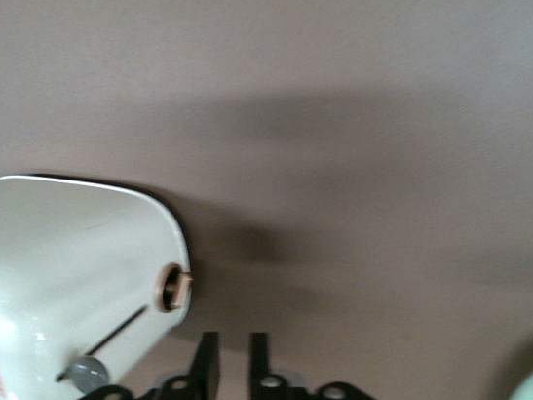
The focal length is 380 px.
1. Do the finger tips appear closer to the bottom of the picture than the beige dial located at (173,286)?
Yes.
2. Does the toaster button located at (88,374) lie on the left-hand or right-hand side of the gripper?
Left.
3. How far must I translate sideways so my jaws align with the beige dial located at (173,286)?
Left 5.8 cm.
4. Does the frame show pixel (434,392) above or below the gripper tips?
Below.
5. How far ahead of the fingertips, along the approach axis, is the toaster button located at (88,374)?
3.9 cm.
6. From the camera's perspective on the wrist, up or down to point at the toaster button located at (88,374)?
Down.
